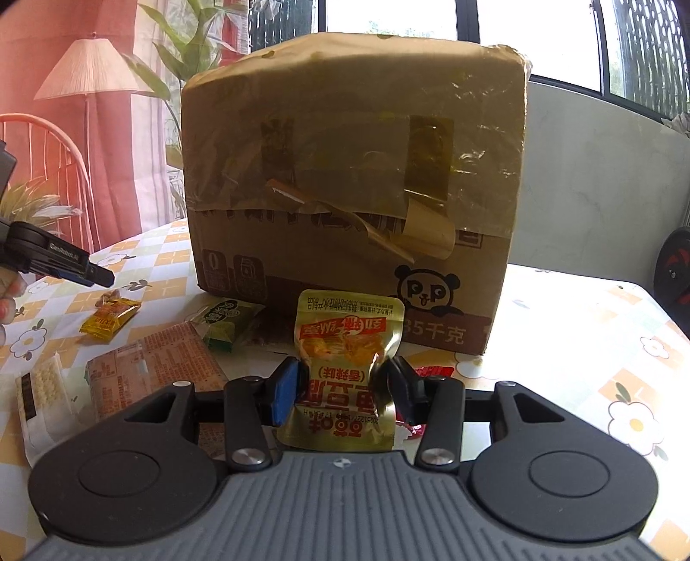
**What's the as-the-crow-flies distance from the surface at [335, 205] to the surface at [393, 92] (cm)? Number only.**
8.7

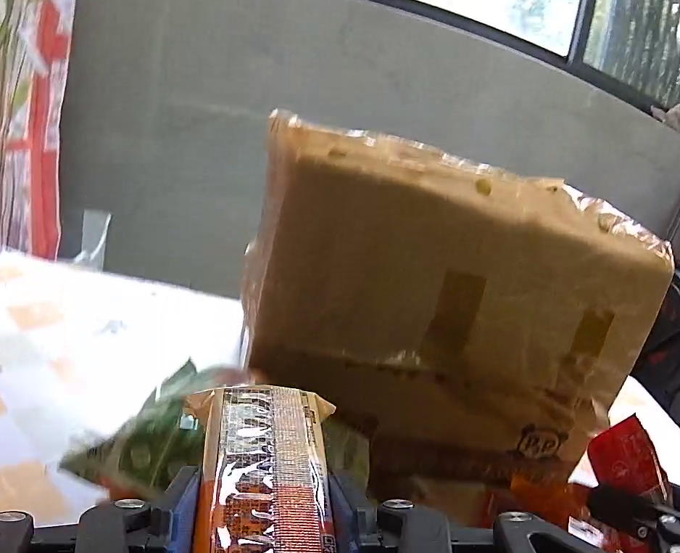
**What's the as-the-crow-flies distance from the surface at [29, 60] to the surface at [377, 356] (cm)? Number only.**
62.5

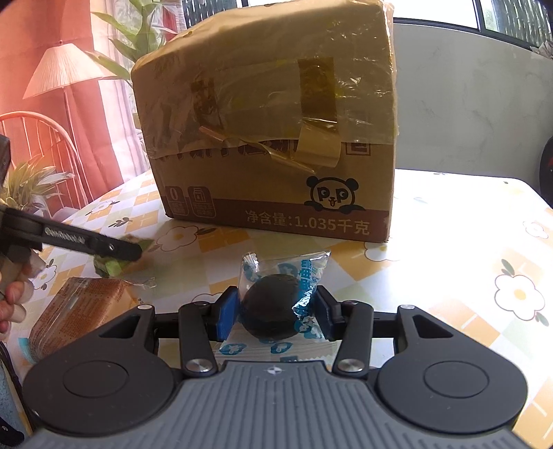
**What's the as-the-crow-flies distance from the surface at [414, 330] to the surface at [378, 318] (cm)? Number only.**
2.2

